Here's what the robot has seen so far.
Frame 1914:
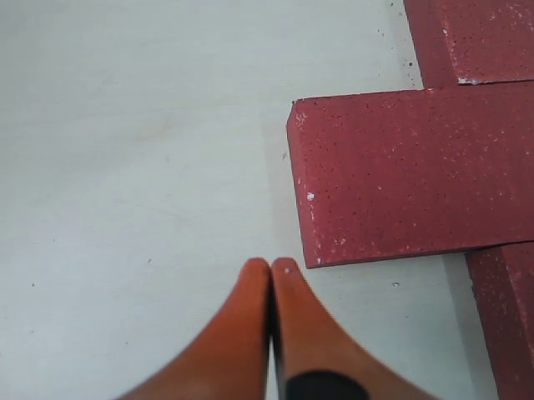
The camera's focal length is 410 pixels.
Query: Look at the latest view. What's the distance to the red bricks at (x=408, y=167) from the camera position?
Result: 289 millimetres
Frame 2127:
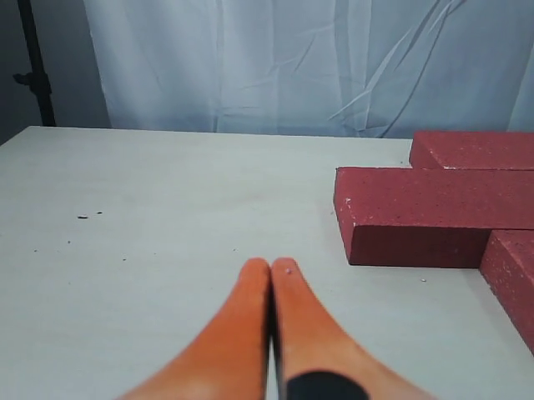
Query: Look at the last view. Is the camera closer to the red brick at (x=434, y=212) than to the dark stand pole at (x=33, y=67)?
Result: yep
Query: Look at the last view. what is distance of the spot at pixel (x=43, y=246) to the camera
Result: 430 millimetres
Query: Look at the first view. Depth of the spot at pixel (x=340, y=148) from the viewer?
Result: 289 millimetres
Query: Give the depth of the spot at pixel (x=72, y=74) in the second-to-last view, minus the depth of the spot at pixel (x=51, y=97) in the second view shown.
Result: -434 millimetres
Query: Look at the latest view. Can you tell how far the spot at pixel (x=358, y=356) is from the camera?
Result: 70 millimetres
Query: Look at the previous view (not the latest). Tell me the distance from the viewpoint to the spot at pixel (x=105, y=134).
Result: 328 millimetres
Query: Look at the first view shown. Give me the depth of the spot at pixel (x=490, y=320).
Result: 300 millimetres
